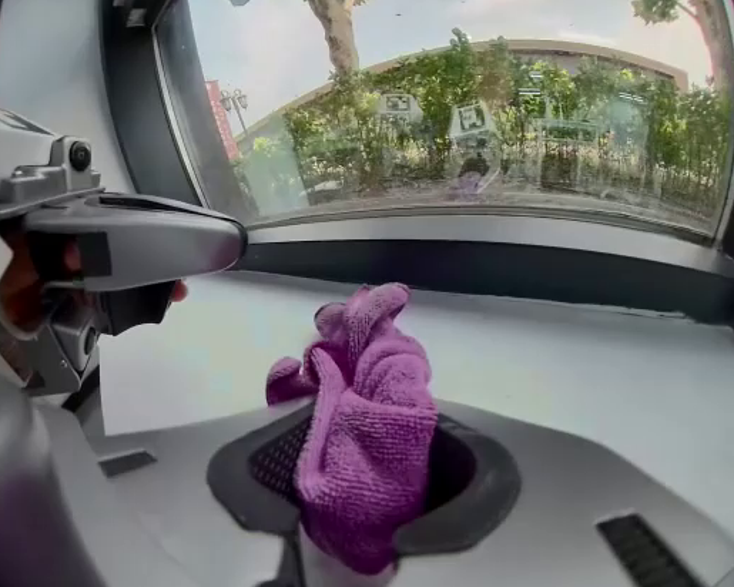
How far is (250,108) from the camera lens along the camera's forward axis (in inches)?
9.80

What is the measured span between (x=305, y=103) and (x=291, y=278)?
0.782 feet

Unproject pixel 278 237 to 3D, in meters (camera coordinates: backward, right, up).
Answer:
(-0.306, -0.133, 0.084)

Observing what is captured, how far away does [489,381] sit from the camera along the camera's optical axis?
12.6cm

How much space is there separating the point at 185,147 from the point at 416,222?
0.494 meters

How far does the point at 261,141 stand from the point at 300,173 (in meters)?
0.093

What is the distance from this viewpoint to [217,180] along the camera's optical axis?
1.218ft

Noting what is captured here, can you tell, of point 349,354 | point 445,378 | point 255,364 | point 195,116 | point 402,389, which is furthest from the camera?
point 195,116

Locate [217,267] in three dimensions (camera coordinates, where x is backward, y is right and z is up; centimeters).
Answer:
(-8.2, -6.5, 1.1)

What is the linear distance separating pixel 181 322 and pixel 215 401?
0.658 feet

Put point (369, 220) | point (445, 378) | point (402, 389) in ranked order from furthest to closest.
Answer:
point (369, 220) → point (445, 378) → point (402, 389)

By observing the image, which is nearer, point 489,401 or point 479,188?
point 489,401

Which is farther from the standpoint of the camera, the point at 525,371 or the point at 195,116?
the point at 195,116

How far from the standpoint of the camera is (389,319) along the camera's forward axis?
114 mm

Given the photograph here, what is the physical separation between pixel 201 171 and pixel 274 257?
13.15 inches

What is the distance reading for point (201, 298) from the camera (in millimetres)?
324

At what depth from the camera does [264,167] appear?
0.307m

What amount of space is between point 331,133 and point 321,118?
2.4 cm

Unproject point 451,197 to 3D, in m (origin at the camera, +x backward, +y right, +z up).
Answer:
(-0.218, 0.094, 0.107)

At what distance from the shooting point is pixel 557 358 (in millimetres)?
120

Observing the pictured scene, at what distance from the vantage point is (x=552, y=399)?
0.333 ft

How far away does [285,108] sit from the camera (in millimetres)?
231

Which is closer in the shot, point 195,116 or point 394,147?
point 394,147
